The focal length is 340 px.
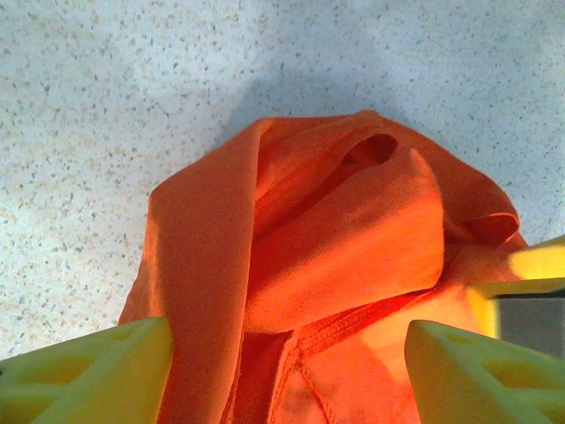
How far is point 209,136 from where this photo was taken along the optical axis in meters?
0.27

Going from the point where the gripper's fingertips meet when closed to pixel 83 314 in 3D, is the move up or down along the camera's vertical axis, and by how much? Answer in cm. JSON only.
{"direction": "down", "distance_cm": 3.6}

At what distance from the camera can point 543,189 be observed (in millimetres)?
341

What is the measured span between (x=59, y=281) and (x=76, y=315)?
26 millimetres

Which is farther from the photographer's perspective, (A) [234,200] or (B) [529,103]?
(B) [529,103]

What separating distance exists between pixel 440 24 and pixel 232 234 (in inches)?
12.66

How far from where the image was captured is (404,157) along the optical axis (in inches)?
7.25

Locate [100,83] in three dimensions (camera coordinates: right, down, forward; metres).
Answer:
(-0.135, -0.095, 0.252)

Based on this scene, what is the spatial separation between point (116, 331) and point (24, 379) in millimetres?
20

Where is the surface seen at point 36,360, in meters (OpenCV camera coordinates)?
(-0.049, 0.029, 0.067)

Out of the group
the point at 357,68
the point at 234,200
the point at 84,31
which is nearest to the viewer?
the point at 234,200

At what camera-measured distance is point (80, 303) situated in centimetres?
23.5

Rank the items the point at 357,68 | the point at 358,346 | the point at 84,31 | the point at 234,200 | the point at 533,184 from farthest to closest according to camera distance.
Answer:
the point at 533,184 → the point at 357,68 → the point at 84,31 → the point at 358,346 → the point at 234,200

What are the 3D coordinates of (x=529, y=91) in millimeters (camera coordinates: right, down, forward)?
(254, -123, 349)

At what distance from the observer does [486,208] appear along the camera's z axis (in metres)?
0.26

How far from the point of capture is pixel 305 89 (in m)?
0.29

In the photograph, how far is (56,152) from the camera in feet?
0.79

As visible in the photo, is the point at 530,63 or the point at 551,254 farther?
the point at 530,63

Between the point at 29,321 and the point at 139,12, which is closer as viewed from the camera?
the point at 29,321

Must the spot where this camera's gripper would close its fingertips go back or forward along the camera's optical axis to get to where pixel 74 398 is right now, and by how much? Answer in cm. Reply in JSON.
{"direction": "back", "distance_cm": 3.7}

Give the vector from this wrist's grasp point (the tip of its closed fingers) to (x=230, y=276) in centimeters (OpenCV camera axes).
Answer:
(-2.0, -1.0, 3.4)

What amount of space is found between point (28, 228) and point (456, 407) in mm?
267

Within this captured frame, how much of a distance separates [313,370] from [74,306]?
16.7 centimetres

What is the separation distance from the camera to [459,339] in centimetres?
7.6

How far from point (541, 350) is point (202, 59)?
28.4 centimetres

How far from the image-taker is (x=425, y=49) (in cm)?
32.3

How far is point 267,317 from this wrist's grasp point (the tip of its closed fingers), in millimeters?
77
